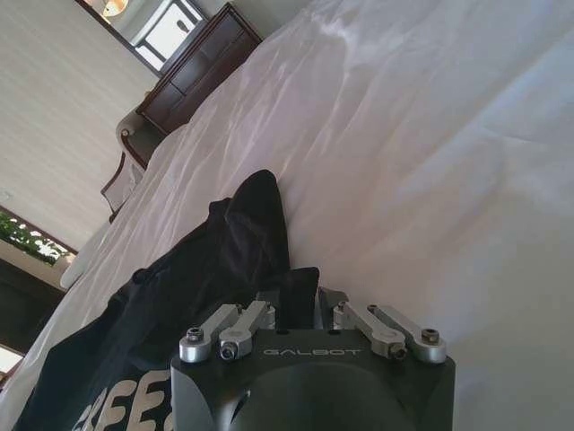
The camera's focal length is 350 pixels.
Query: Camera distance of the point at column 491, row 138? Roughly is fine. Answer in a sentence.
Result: The distance between the lens and the point at column 491, row 138 is 8 in.
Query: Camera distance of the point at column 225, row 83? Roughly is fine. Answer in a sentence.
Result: The distance between the lens and the point at column 225, row 83 is 53 in.
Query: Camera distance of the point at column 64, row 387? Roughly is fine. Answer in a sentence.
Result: The distance between the lens and the point at column 64, row 387 is 16 in.
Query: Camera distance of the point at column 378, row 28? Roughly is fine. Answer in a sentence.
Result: The distance between the lens and the point at column 378, row 28 is 17 in.
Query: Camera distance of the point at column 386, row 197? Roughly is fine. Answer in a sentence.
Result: The distance between the lens and the point at column 386, row 197 is 9 in.
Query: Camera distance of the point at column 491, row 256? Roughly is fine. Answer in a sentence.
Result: The distance between the lens and the point at column 491, row 256 is 6 in.
